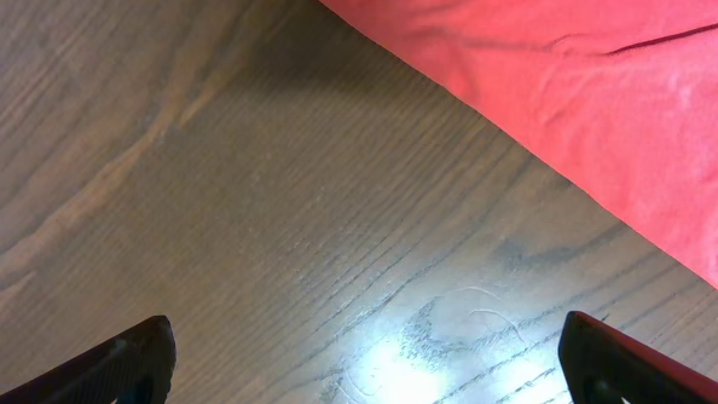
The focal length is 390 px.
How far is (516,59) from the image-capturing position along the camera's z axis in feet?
0.698

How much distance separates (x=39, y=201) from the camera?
0.836 ft

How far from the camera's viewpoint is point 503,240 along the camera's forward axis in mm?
225

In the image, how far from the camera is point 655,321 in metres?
0.220

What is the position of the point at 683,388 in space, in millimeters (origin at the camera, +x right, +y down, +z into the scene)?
(52, 30, 62)

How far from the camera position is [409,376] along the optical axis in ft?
0.786

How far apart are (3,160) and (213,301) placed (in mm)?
165

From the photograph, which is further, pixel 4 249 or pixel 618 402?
pixel 4 249

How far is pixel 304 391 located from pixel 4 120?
0.846ft

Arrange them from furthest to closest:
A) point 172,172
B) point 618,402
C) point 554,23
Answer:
1. point 172,172
2. point 554,23
3. point 618,402

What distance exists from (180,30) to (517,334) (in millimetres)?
269

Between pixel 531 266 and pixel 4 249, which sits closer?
pixel 531 266

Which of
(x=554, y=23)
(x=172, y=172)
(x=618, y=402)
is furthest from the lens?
(x=172, y=172)

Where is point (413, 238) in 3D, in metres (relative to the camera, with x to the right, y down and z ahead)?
(0.032, 0.022, 0.231)

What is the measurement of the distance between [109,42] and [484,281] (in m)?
0.268

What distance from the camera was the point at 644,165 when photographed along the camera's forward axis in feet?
0.693

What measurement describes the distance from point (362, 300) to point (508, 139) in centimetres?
12.7

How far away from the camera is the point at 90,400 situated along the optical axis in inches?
2.81

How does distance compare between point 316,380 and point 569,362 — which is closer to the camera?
point 569,362

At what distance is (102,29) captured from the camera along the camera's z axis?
239 mm

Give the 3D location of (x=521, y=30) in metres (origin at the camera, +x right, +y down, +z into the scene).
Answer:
(0.089, -0.093, 0.211)

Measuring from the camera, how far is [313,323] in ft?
0.796

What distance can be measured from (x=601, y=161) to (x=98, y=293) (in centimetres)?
31.9
